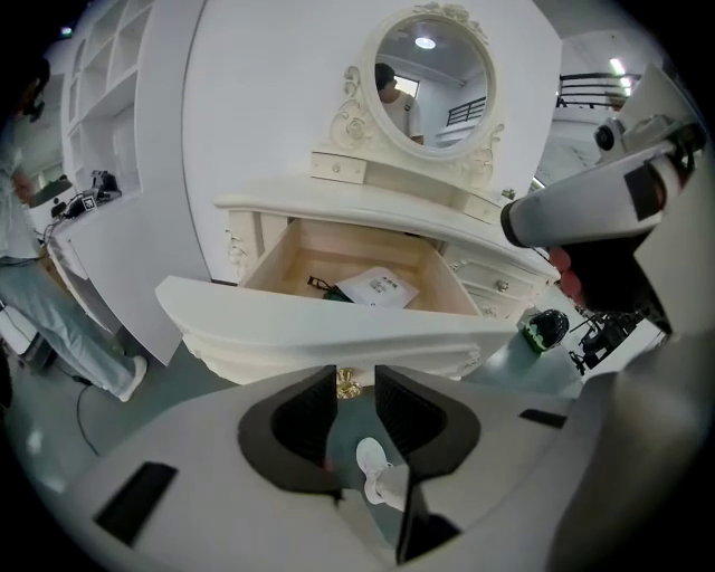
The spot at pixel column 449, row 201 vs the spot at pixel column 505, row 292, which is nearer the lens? the spot at pixel column 505, row 292
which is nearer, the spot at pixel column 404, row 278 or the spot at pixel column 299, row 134 the spot at pixel column 404, row 278
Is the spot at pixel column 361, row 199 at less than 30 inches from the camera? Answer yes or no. yes
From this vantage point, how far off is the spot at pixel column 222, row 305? about 5.0 inches
